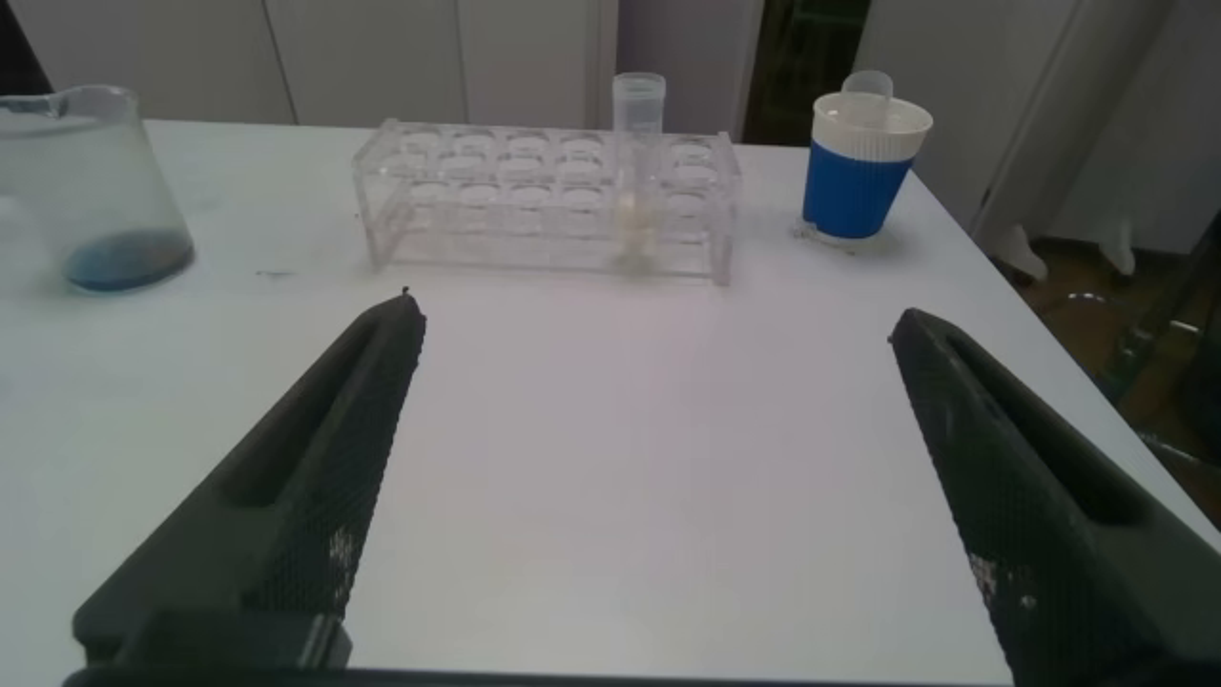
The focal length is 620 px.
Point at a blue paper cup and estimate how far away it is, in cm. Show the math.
Location: (870, 126)
Edges: (859, 238), (875, 94)
Apparent span = √((875 - 859)² + (238 - 94)²) = 145 px
Real span ≈ 9.8 cm
Depth = focal length × real span / apparent span = 620 × 9.8 / 145 = 41.9 cm
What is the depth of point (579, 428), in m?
0.31
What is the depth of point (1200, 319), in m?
1.56
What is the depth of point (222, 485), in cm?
7.8
